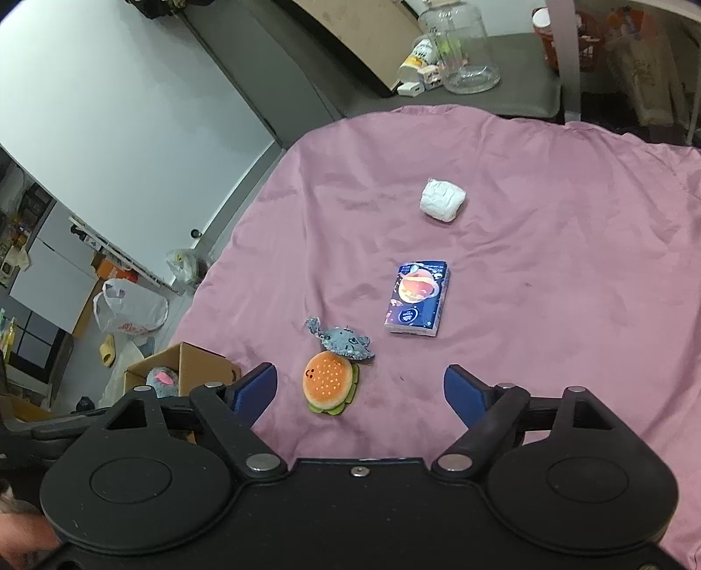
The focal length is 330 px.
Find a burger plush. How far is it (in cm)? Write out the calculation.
Location: (330, 380)
Edge pixels: (303, 373), (349, 393)
Size in the image = √((349 - 303)² + (393 - 373)²) = 50 px
True size ≈ 4.8 cm
Depth = focal length × true size / size in the image = 330 × 4.8 / 50 = 31.7 cm
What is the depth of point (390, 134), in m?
0.459
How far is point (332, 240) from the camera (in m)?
0.413
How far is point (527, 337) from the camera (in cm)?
25.2
